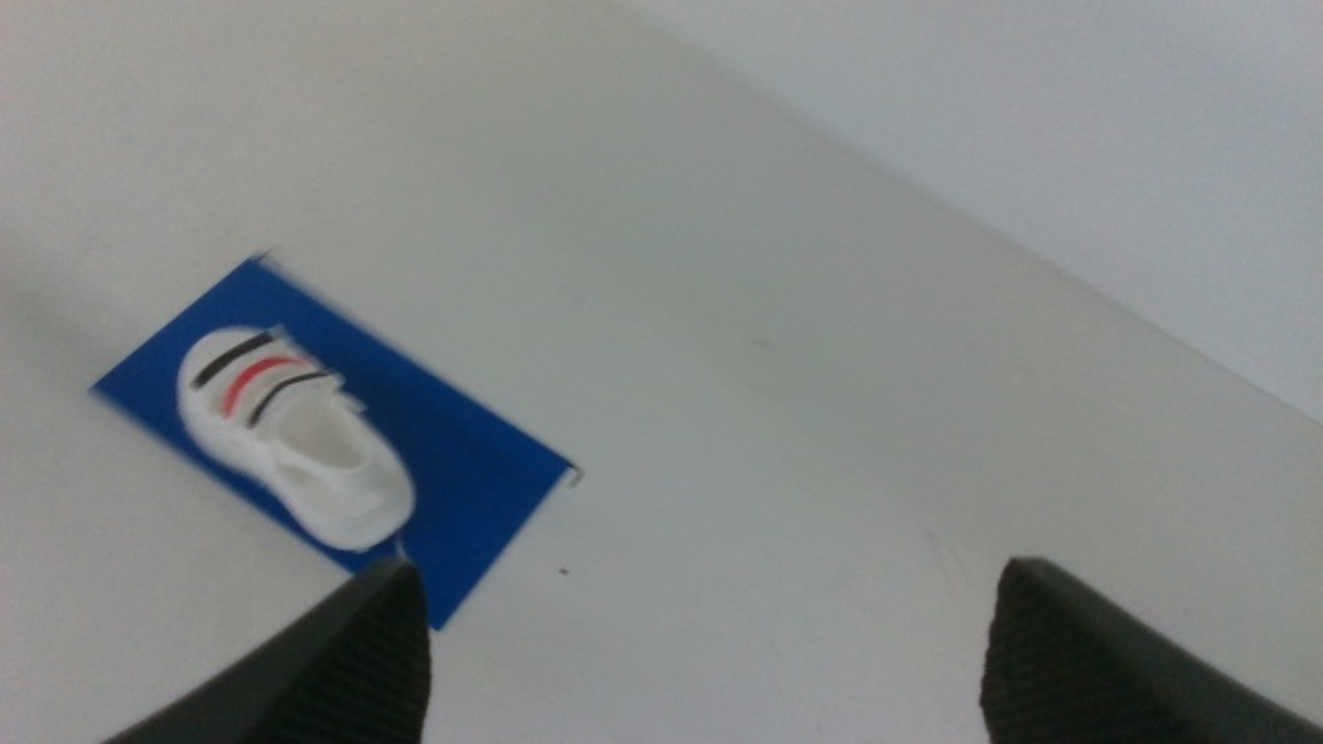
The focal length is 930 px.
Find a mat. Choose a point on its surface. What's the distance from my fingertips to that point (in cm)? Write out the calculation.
Where the fingertips would meet: pixel (713, 619), depth ≈ 11.9 cm
Mat: pixel (466, 466), depth ≈ 44.8 cm
Ahead = object depth - fingertip depth = 44.8 - 11.9 = 32.9 cm
Right of the fingertips ≈ -10.0 cm
Down from the fingertips ≈ 1.4 cm
Straight-line distance = √(ahead² + right² + down²) = √(32.9² + (-10.0)² + 1.4²) = 34.4 cm
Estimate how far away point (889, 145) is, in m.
0.598
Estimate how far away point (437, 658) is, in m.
0.397
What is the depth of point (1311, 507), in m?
0.508
